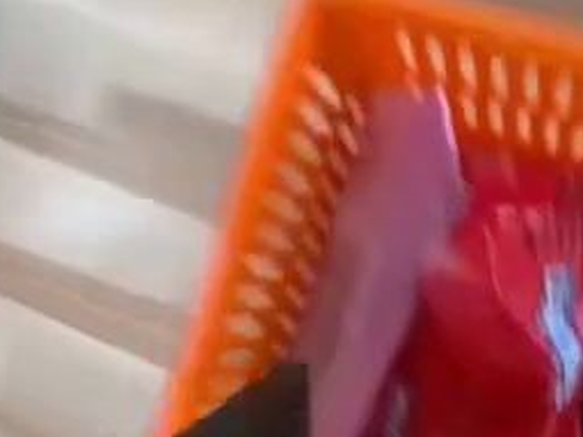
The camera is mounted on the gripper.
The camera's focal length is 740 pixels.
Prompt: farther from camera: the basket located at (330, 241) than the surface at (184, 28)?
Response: no

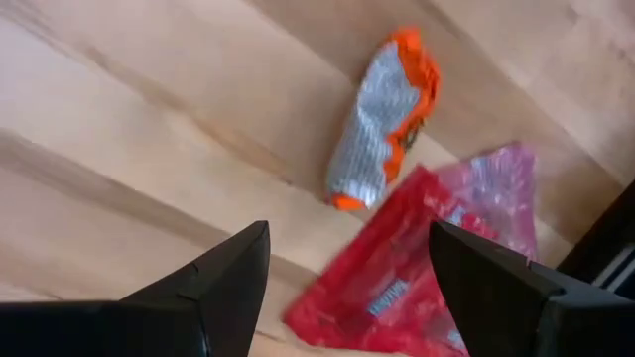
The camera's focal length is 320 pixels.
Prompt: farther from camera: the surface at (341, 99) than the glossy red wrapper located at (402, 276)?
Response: no

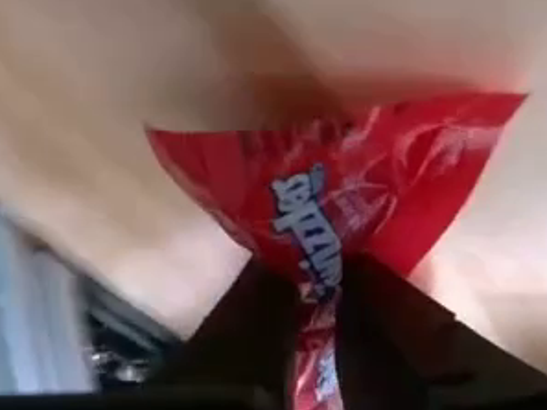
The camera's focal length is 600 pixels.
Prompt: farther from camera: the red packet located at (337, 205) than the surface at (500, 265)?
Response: no

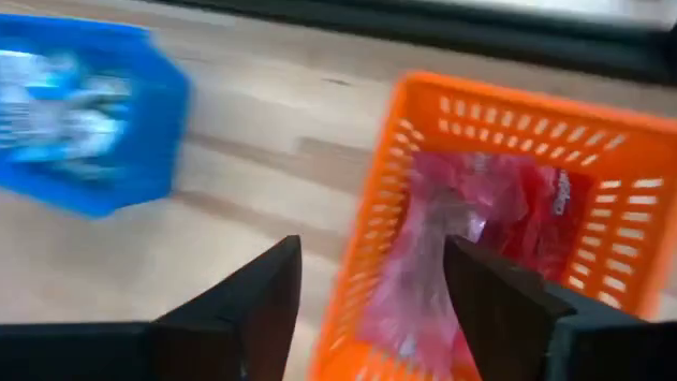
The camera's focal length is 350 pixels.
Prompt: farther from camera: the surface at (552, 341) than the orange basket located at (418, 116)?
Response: no

